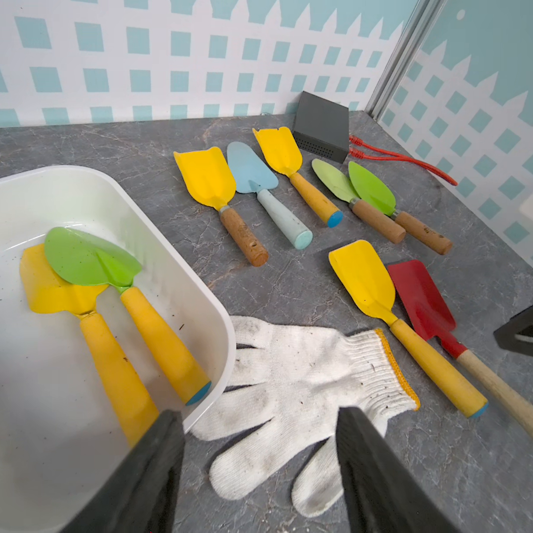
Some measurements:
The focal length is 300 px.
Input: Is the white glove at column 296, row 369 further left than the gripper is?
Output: No.
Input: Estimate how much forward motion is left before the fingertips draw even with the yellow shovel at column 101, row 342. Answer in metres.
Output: About 0.114 metres.
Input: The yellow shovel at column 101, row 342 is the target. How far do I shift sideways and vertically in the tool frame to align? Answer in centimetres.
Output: Left 11.8 centimetres; down 6.8 centimetres.
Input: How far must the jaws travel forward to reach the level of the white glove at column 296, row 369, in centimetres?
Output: About 14.1 centimetres.
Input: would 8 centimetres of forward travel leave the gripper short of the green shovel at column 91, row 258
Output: Yes.
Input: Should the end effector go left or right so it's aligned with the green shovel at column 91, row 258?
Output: Left.
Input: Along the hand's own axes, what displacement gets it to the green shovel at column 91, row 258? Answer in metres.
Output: Left 0.145 metres; down 0.031 metres; forward 0.172 metres.
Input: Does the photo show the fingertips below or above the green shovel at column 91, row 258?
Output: Below.
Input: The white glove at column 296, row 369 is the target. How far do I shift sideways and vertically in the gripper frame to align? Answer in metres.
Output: Right 0.038 metres; down 0.124 metres.
